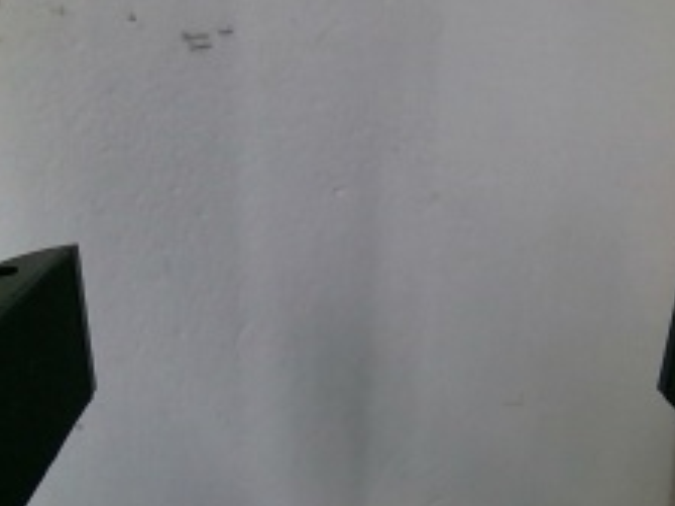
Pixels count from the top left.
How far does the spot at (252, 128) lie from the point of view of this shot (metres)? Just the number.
0.213

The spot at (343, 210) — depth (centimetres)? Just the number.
22.1

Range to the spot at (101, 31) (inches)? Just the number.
8.1

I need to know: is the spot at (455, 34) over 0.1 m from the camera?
Yes.

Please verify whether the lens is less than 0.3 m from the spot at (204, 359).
Yes.

